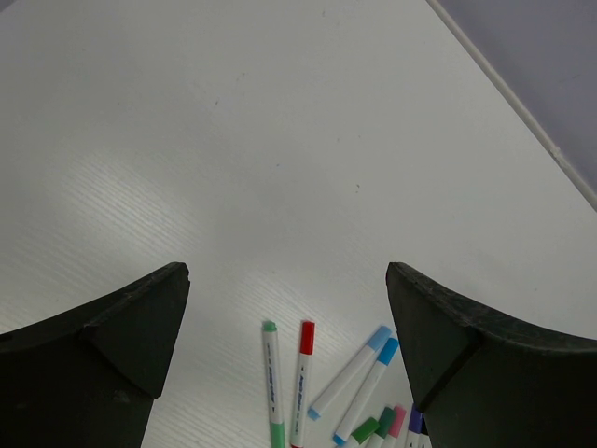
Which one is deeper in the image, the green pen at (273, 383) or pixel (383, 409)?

pixel (383, 409)

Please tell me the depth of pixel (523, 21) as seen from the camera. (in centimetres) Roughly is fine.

~45 centimetres

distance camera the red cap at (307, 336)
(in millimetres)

~357 millimetres

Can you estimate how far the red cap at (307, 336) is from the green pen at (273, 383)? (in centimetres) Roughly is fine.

~5 centimetres

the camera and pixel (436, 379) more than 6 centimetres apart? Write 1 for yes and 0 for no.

1

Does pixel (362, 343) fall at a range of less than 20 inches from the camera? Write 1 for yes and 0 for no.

1

